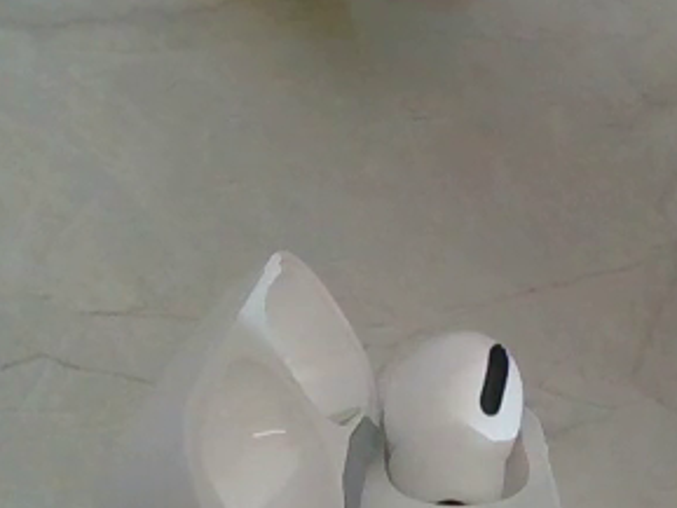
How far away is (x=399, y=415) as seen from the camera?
9.4 cm

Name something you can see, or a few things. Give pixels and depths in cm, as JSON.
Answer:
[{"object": "seated white plastic earbud", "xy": [441, 427], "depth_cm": 9.1}]

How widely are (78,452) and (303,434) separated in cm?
16.7

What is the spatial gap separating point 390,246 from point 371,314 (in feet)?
0.098

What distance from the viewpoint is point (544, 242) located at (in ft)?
1.124

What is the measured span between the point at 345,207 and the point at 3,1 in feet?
0.407

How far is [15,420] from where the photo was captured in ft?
0.762

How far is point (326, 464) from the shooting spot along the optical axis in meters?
0.080

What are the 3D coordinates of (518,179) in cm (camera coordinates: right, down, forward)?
(7.1, -2.9, 35.7)

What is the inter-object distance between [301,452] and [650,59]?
1.369ft

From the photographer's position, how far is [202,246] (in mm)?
282

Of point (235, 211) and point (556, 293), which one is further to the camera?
point (556, 293)

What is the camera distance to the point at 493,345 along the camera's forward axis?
0.325 ft

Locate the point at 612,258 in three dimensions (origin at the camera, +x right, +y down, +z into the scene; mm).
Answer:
(107, 2, 352)

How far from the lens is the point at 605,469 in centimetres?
29.2

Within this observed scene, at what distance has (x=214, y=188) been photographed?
11.70 inches

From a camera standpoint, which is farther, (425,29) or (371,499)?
(425,29)

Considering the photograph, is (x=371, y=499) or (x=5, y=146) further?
(x=5, y=146)
